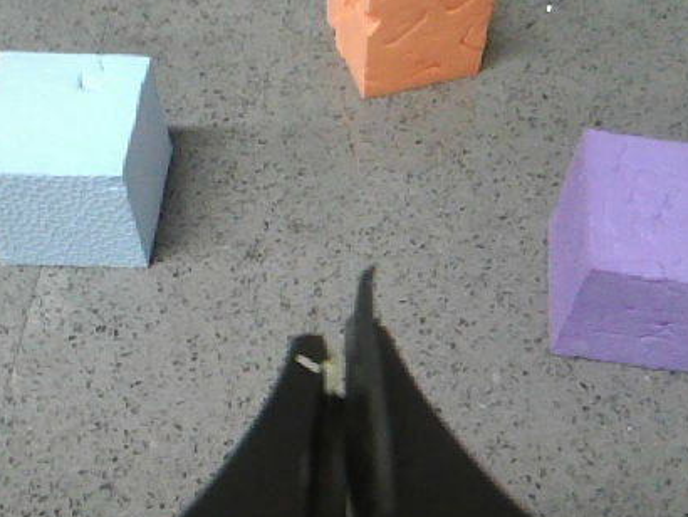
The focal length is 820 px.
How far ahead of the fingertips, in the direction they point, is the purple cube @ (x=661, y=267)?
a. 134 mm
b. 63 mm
a.
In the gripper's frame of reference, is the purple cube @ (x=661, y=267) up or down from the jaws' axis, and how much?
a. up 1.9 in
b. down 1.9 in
b.
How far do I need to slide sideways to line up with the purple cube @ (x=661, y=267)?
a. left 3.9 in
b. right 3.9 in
b.
